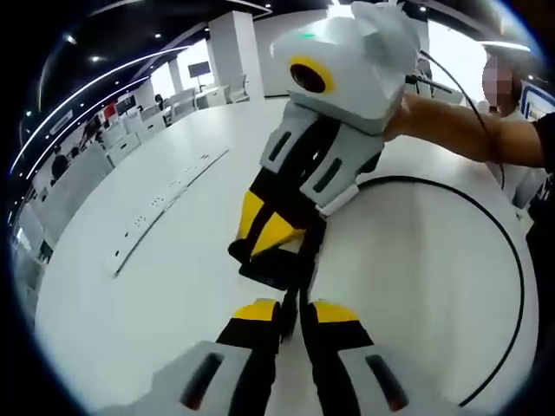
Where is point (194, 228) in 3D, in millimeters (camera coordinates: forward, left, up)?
(194, 112, -17)

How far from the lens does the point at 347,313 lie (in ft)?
0.27

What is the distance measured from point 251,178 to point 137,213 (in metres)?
0.21

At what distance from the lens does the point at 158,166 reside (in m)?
0.34

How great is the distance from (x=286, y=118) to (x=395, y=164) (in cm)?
20.1

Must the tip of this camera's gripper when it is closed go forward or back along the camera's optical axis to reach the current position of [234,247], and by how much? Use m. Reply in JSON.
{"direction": "forward", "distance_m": 0.032}

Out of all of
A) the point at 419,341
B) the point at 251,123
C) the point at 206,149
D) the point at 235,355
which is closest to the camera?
the point at 235,355

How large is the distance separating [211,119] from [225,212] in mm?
542

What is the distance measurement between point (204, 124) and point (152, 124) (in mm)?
1842

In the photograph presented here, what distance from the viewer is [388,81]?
0.07 meters

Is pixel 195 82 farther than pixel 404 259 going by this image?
Yes

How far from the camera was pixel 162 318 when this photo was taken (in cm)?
11.9

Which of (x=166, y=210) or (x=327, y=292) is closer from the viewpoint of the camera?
(x=327, y=292)

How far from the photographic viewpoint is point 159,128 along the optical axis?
1622mm

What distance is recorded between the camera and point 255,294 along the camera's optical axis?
0.14 m

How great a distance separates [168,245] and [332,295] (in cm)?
18.5

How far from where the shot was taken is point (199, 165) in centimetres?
30.0

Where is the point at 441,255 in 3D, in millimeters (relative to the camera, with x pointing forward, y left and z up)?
(133, -153, -41)

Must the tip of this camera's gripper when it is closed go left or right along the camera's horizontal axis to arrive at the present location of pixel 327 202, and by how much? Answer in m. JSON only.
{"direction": "right", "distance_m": 0.027}

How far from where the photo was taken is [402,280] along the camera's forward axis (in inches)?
5.02

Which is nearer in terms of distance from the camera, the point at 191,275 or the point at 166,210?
the point at 191,275

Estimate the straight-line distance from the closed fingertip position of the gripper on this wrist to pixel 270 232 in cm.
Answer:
4.0

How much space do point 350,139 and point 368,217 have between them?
9.7cm

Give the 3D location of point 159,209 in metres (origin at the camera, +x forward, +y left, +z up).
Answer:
(0.229, 0.202, 0.007)

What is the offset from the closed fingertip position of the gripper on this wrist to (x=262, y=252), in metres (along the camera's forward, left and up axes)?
(0.020, 0.020, 0.019)

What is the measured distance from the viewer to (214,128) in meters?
0.45

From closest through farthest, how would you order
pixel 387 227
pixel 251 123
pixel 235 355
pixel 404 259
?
pixel 235 355 → pixel 404 259 → pixel 387 227 → pixel 251 123
